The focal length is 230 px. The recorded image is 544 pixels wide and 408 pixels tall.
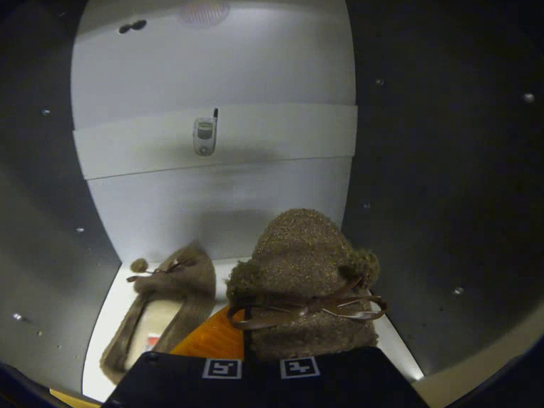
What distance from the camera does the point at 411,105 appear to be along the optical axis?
0.151 meters

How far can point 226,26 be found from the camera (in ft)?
0.556

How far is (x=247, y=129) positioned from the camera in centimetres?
23.0

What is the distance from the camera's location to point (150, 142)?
0.215 metres

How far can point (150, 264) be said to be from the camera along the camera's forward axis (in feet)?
0.945

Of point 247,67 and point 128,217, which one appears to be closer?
point 247,67

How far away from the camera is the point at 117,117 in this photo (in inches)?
7.58

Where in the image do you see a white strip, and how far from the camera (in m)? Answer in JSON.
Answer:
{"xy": [284, 138], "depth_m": 0.241}

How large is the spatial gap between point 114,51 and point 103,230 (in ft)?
0.835

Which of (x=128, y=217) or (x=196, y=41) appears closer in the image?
(x=196, y=41)

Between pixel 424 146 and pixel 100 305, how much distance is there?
37.9cm

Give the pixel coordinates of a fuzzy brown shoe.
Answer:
(301, 256)

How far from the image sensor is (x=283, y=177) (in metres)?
0.263

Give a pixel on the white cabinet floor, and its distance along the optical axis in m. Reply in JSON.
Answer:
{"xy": [113, 320], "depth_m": 0.188}

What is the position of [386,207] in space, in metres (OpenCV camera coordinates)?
(0.113, 0.004, 0.213)

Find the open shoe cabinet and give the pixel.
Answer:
(13, 220)

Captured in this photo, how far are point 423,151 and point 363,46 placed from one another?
0.146 meters

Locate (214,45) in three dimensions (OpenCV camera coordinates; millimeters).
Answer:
(-56, -184, 179)

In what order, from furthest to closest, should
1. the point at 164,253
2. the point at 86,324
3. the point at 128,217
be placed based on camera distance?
the point at 164,253 > the point at 128,217 > the point at 86,324

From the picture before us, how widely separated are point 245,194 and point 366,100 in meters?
0.180

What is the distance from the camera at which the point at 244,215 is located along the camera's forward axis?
0.279 meters
